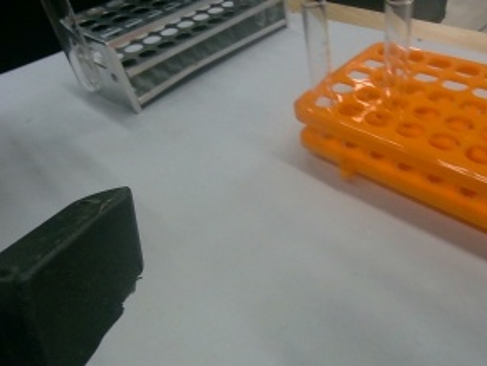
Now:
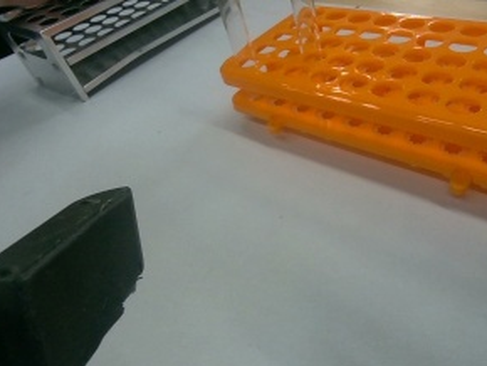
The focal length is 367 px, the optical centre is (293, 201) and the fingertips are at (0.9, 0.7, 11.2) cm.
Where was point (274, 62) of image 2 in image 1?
[352, 104]
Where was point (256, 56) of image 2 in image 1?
[331, 93]
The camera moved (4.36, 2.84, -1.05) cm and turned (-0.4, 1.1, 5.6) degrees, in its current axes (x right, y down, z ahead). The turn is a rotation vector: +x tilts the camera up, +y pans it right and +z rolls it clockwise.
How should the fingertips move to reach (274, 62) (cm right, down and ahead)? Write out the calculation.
Same point in image 1: (352, 104)
Lens distortion: small
With the camera's turn undone = (352, 104) rotated by (0.4, -1.1, -5.6) degrees = (335, 97)
Disparity in x = 335 - 274 = 61 px
Pixels from centre = 335 - 293 = 42 px
Depth = (focal length * move right - pixels from centre * move ahead) / disparity = (367 * 4.36 - 42 * (-1.05)) / 61 = (1600.12 - (-44.1)) / 61 = 1644.22 / 61 = 27.0 cm
Right of the camera = (x - centre x) * depth / focal length = (274 - 293) * 27.0 / 367 = -1.4 cm
Down from the camera = (y - centre y) * depth / focal length = (62 - 201) * 27.0 / 367 = -10.2 cm
From the fingertips = (right, down, depth) - fingertips = (-1.4, -10.2, 27.0) - (0.9, 0.7, 11.2) = (-2.3, -10.9, 15.8) cm
Would the fingertips close on that exact spot? no
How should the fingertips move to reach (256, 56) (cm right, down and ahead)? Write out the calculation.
Same point in image 1: (331, 93)
Lens distortion: small
With the camera's turn undone = (331, 93) rotated by (0.4, -1.1, -5.6) degrees = (313, 88)
Disparity in x = 313 - 256 = 57 px
Pixels from centre = 313 - 293 = 20 px
Depth = (focal length * move right - pixels from centre * move ahead) / disparity = (367 * 4.36 - 20 * (-1.05)) / 57 = (1600.12 - (-21)) / 57 = 1621.12 / 57 = 28.4 cm
Right of the camera = (x - centre x) * depth / focal length = (256 - 293) * 28.4 / 367 = -2.9 cm
Down from the camera = (y - centre y) * depth / focal length = (56 - 201) * 28.4 / 367 = -11.2 cm
From the fingertips = (right, down, depth) - fingertips = (-2.9, -11.2, 28.4) - (0.9, 0.7, 11.2) = (-3.8, -11.9, 17.2) cm
Would the fingertips close on that exact spot? no
